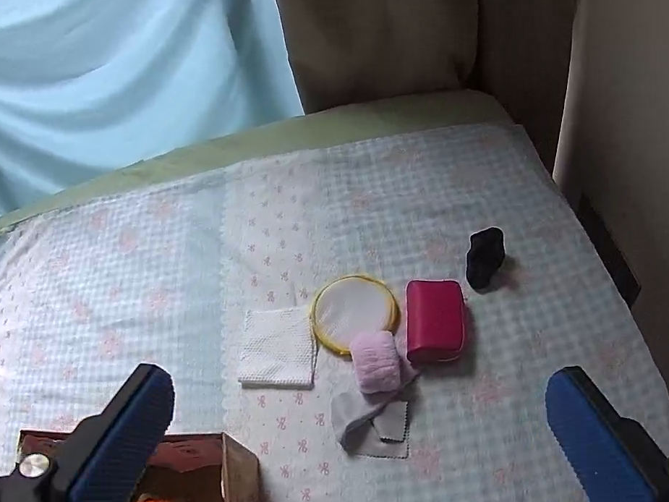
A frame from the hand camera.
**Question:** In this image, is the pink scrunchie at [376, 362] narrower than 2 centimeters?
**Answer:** No

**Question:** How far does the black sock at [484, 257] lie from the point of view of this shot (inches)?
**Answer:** Around 21.9 inches

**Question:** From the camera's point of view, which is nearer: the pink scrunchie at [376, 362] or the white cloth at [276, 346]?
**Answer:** The pink scrunchie

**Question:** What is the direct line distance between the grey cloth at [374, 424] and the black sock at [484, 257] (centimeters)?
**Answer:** Around 25.1 centimeters

